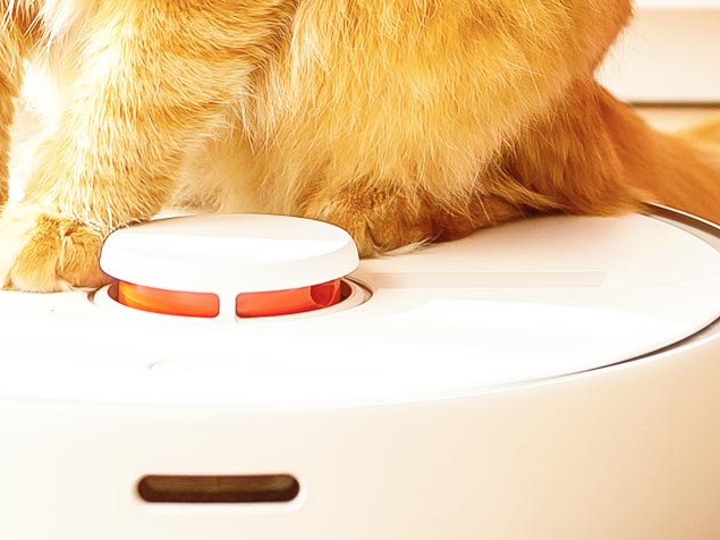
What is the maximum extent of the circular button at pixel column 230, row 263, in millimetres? Roughly 84 millimetres.
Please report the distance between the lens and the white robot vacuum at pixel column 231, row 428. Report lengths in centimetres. Its depth is about 71.8 centimetres.
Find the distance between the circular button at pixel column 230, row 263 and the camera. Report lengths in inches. Somewhere near 31.3 inches.
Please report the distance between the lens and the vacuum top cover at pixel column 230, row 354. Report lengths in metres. Maybe 0.764 metres.
